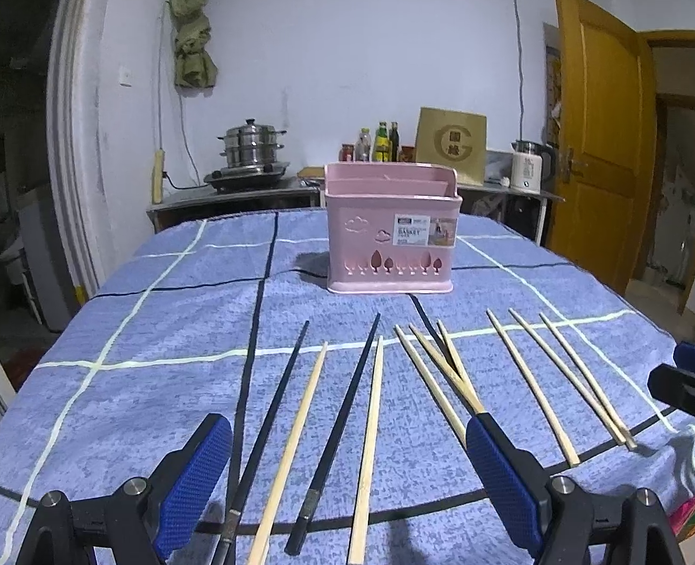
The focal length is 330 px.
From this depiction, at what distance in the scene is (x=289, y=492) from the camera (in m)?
0.151

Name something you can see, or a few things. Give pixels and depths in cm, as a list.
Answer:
- table [138,358]: 25.7 cm

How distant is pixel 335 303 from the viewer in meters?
0.341

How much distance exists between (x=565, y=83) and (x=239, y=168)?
1.601m

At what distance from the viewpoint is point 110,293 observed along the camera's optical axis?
38.4 centimetres

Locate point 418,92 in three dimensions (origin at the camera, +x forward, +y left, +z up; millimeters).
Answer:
(1528, -369, 1024)

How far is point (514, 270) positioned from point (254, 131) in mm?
1259

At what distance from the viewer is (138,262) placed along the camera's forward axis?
19.39 inches

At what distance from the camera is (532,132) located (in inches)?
62.76

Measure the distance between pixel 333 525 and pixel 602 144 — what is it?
1957mm

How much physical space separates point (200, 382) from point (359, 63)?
5.753 feet

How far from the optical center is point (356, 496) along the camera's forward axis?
14.9cm

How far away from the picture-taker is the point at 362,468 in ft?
0.543

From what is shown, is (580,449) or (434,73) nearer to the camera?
(580,449)

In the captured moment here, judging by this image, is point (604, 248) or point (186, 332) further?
point (604, 248)

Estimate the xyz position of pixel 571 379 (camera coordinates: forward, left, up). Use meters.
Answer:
(0.225, -0.192, -0.076)

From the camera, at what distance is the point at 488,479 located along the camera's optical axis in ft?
0.260

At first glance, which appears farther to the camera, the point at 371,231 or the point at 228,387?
the point at 371,231
